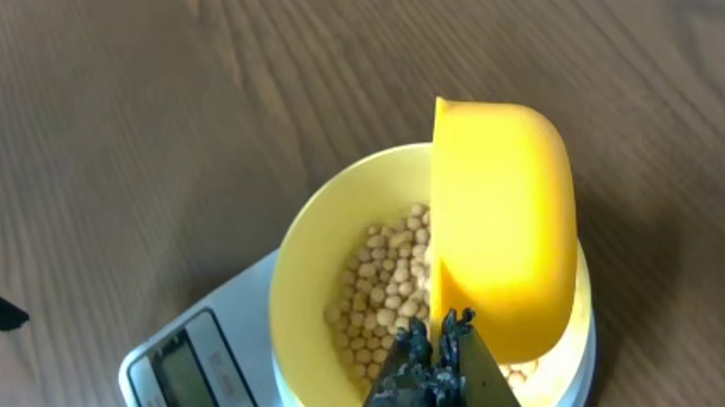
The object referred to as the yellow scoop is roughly 0.056 meters long.
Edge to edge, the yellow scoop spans 0.030 meters.
